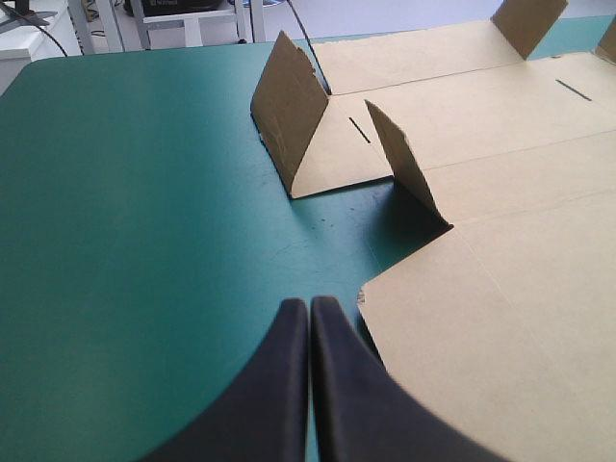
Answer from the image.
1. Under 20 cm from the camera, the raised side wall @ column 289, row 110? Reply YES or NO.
NO
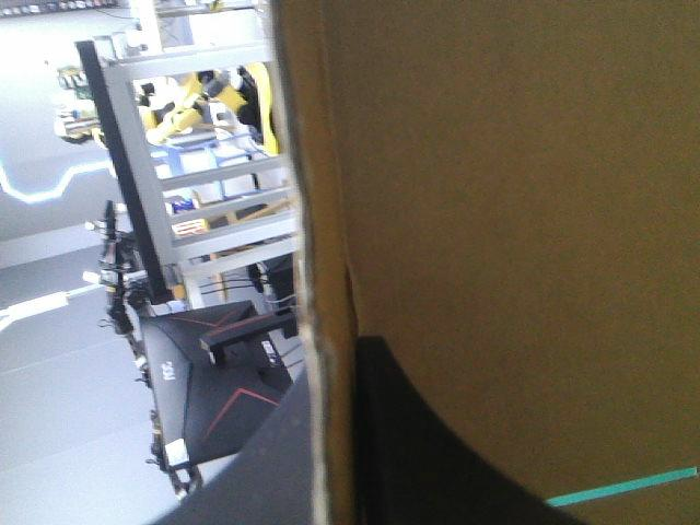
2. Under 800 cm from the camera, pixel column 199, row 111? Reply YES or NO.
YES
